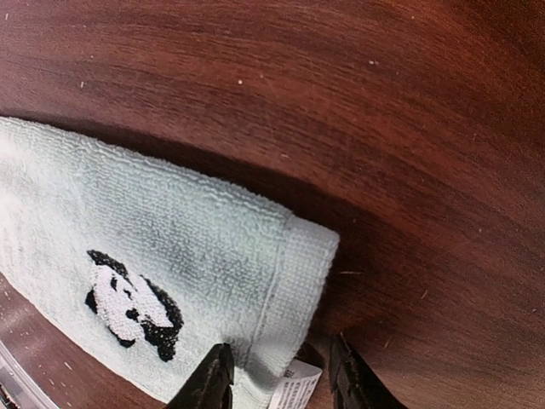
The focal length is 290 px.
**Question:** For someone standing behind the camera and looking the same way, is the towel at pixel (156, 262) to their left or right?
A) right
B) left
**Answer:** B

**Question:** Hauling the small white tag at pixel (294, 391) over to the panda at pixel (133, 307), which side of the small white tag at pixel (294, 391) is the trailing side, left or right?
A) left
B) right
**Answer:** B

**Question:** Which direction should the small white tag at pixel (294, 391) be nudged, right or left, to bring it sideways toward the panda at pixel (133, 307) in the picture?
A) left
B) right
**Answer:** A

